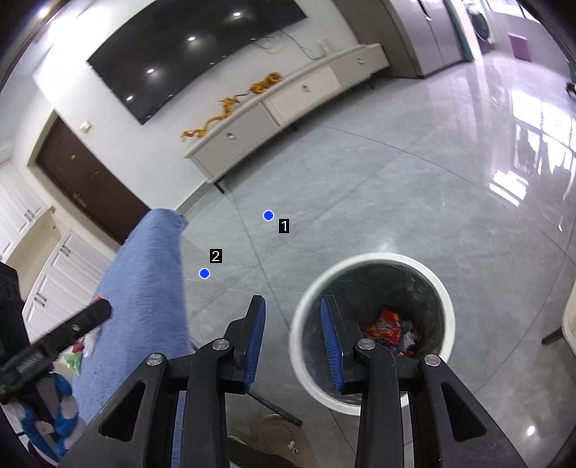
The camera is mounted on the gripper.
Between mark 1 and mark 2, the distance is 437 mm.
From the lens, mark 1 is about 1065 mm away.
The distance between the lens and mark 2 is 1063 mm.
